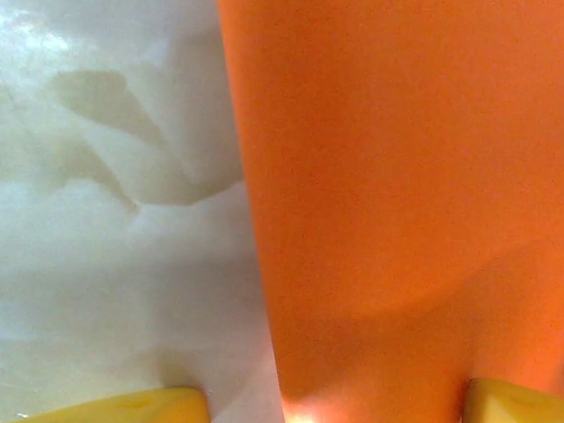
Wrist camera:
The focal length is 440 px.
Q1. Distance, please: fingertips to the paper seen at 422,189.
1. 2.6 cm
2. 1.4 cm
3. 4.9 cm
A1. 3

